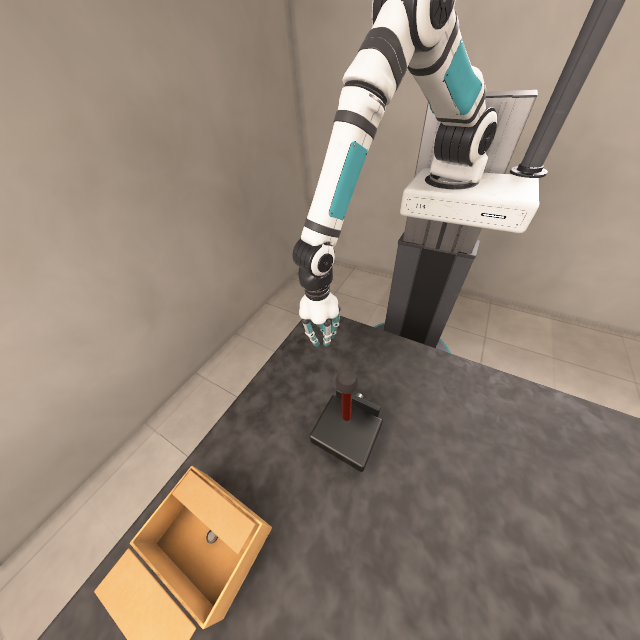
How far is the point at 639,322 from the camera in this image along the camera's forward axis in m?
1.646

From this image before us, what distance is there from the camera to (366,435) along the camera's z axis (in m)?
0.654

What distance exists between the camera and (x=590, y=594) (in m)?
0.474

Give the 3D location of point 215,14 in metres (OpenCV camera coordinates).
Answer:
(-0.490, -1.433, 1.165)

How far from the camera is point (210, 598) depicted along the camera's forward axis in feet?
1.651

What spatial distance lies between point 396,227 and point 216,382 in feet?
5.975

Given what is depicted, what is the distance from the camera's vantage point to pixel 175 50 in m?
1.076

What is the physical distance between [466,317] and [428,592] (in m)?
1.799

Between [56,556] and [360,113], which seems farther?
[56,556]

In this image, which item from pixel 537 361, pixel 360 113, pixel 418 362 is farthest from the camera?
pixel 537 361

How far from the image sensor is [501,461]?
0.634m

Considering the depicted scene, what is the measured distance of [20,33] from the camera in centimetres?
73.9

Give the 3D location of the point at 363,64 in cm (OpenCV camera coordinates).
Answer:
(6.4, -37.5, 36.5)

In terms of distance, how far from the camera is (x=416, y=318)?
126.1 centimetres

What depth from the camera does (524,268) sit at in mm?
1775

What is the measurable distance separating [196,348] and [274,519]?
1359 mm

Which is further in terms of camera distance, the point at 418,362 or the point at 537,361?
the point at 537,361

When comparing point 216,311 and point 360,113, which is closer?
point 360,113

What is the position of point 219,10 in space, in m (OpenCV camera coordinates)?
(-0.475, -1.463, 1.174)

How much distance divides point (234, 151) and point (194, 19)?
50.2 centimetres

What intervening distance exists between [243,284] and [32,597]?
178.0 centimetres

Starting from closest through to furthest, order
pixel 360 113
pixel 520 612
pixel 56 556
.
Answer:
pixel 360 113 → pixel 520 612 → pixel 56 556

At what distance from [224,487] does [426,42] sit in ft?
3.223
